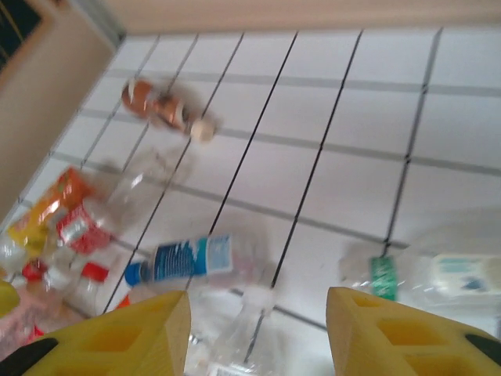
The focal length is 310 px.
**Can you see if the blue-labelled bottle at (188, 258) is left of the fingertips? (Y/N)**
Y

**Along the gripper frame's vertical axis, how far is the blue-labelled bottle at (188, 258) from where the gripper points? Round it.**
0.13 m down

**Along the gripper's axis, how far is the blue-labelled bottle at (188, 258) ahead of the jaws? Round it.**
roughly 0.19 m

